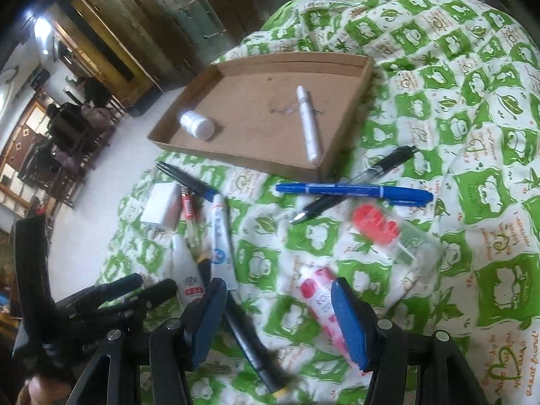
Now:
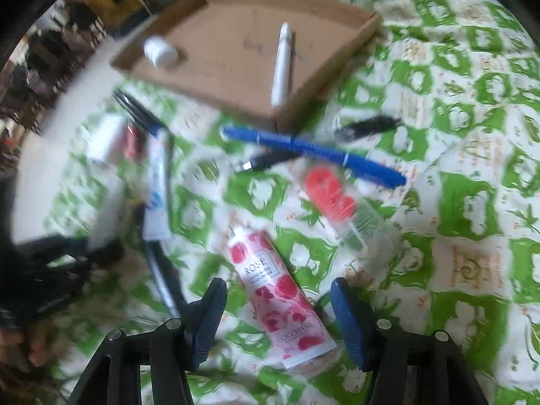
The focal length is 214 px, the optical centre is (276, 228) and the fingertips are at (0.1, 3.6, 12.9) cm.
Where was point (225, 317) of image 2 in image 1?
[301, 349]
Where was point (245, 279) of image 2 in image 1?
[317, 310]
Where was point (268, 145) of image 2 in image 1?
[316, 194]
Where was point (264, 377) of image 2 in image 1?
[344, 398]
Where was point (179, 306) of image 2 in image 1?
[254, 348]
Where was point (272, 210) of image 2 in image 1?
[330, 248]
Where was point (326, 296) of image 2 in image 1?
[390, 309]
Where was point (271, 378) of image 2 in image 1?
[351, 397]
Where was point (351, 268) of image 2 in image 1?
[407, 280]
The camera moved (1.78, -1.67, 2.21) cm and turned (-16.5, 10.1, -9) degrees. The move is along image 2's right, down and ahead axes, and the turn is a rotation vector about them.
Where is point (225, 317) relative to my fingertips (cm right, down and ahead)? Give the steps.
Match in image 1: (301, 349)
Lens distortion: too large to triangulate
Depth ≈ 14.5 cm
Right of the camera ≈ -3.8 cm
Down from the camera ≈ 6.5 cm
Offset = (right, down, depth) - fingertips = (-3.8, 6.5, 14.5) - (0.1, 3.6, 12.9) = (-3.9, 2.9, 1.6) cm
Is that point where the fingertips would close? no
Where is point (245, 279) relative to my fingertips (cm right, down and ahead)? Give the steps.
Match in image 1: (317, 310)
Lens distortion: too large to triangulate
Depth ≈ 14.0 cm
Right of the camera = (x - centre x) * depth / focal length = (245 - 276) * 14.0 / 214 = -2.0 cm
Down from the camera = (y - centre y) * depth / focal length = (279 - 228) * 14.0 / 214 = 3.3 cm
Offset = (right, down, depth) - fingertips = (-2.0, 3.3, 14.0) - (0.1, 3.6, 12.9) = (-2.1, -0.3, 1.1) cm
Is that point where the fingertips would close? maybe
